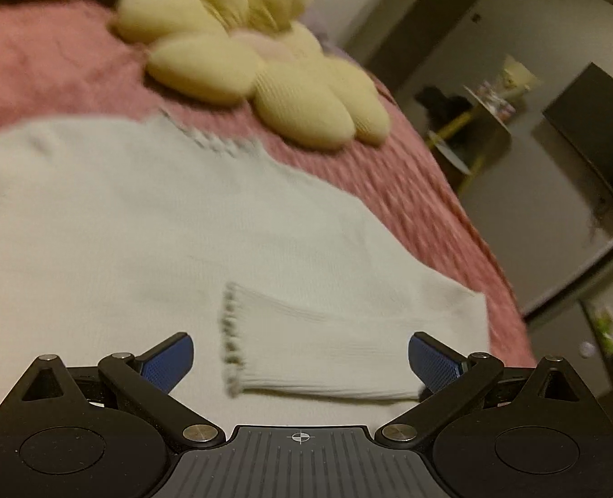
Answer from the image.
What's the camera depth reading for the point at <228, 338>? 8.2 in
How far from the camera would you say the white knit garment at <154, 226> is? 8.8 in
